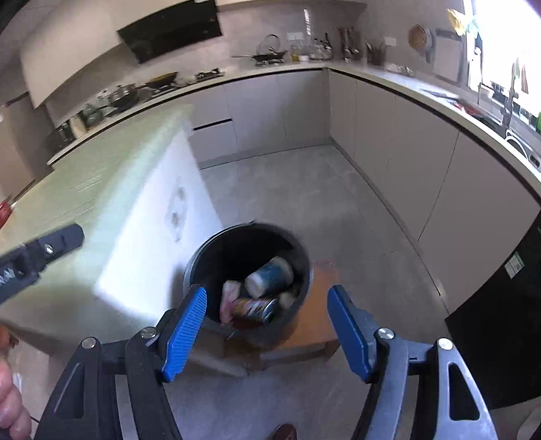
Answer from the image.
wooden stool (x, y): (317,325)
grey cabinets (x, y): (389,133)
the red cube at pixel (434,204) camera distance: Red cube not visible
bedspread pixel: Not in view
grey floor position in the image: (281,191)
